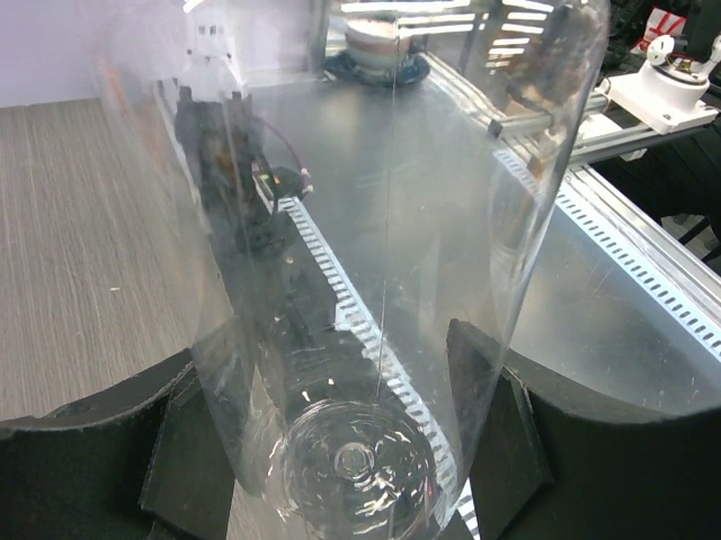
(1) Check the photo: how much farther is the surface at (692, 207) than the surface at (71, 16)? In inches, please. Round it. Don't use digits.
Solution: Sixteen inches
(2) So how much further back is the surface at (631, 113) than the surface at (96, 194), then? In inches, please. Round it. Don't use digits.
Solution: Ten inches
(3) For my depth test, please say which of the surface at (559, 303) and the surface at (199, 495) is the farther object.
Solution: The surface at (559, 303)
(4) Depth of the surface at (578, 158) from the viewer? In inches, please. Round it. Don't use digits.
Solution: Twenty-seven inches
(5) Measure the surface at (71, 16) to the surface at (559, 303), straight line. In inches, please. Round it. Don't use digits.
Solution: Twenty-eight inches
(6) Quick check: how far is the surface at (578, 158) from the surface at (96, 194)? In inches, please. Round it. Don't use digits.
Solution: Twenty-seven inches
